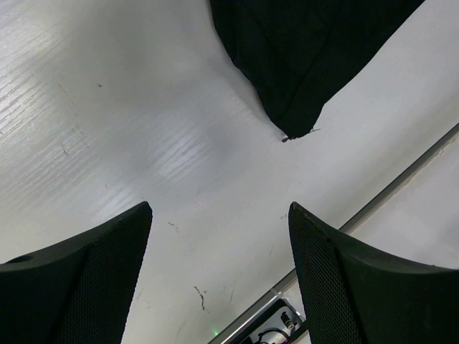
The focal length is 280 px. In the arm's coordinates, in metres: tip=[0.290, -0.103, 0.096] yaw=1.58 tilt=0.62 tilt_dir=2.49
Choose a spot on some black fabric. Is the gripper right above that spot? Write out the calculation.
Black fabric: pixel (298, 49)
Going straight down, the gripper lands at: (177, 155)
Offset right in the image: about 0.099 m
Offset up in the image: about 0.078 m
Image right, in the arm's axes = (cos(yaw), sin(yaw)) = (cos(1.58), sin(1.58)) = (-0.009, 1.000)
Image up, in the arm's axes = (-sin(yaw), cos(yaw)) = (-1.000, -0.009)
Move = offset right * image right + offset up * image up = 0.099 * (-0.009, 1.000) + 0.078 * (-1.000, -0.009) = (-0.079, 0.098) m
New position = tip + move = (0.290, -0.103) + (-0.079, 0.098) = (0.211, -0.005) m
Distance to move = sqrt((-0.079)^2 + 0.098^2) = 0.126 m
Lined up (within 0.02 m)? 0.126 >= 0.02, so no
